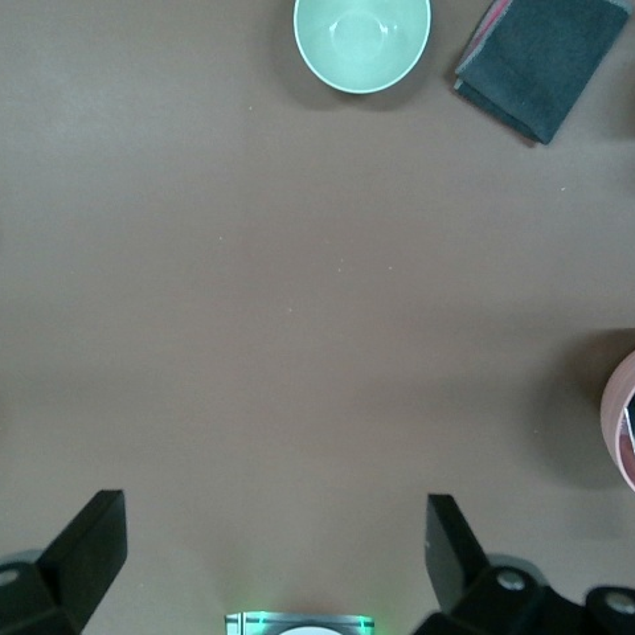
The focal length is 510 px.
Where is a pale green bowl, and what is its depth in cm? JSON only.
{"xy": [359, 45], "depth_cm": 48.7}
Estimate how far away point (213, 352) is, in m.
0.58
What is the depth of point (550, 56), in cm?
48.3
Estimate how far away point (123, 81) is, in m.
0.51
